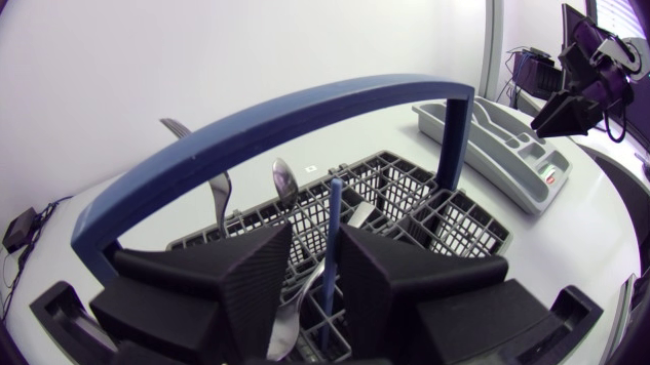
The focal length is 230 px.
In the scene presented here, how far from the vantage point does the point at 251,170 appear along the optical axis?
42.2cm

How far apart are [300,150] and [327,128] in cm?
10.8

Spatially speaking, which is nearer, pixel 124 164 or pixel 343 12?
pixel 124 164

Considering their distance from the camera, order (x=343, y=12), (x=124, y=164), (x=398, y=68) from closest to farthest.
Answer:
(x=124, y=164)
(x=343, y=12)
(x=398, y=68)

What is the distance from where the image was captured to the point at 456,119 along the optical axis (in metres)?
0.135

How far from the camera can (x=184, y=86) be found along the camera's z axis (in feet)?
1.485

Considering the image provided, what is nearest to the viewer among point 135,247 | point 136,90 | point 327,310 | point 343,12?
point 327,310

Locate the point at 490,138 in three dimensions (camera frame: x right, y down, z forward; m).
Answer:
(0.333, -0.081, 0.376)

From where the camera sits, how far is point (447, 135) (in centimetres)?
15.0

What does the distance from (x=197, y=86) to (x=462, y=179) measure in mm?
608

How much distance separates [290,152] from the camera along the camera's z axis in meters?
0.465

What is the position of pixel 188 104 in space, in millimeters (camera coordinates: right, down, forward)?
(-338, -190, 481)

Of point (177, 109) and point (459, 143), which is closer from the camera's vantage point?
point (459, 143)

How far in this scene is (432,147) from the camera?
446 mm

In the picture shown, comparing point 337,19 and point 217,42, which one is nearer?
point 217,42

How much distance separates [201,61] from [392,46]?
0.599m

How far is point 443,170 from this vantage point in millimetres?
168

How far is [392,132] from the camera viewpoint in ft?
1.651

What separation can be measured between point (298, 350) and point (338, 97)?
114 mm

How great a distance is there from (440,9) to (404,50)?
290mm

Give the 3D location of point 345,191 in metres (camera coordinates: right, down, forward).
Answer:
(0.016, 0.007, 0.184)

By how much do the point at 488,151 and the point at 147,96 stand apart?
0.776 metres

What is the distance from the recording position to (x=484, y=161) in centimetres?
33.0
